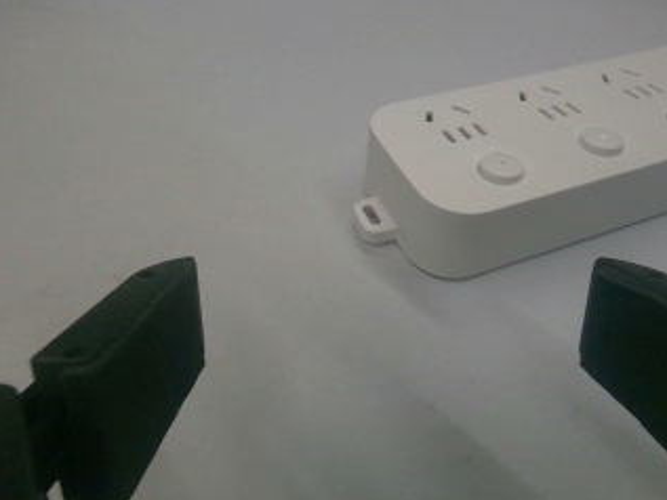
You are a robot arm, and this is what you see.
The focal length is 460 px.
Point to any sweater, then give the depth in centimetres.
no sweater visible
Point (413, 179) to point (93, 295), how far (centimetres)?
~11.3 centimeters
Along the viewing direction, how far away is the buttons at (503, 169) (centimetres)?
~14.5 centimeters
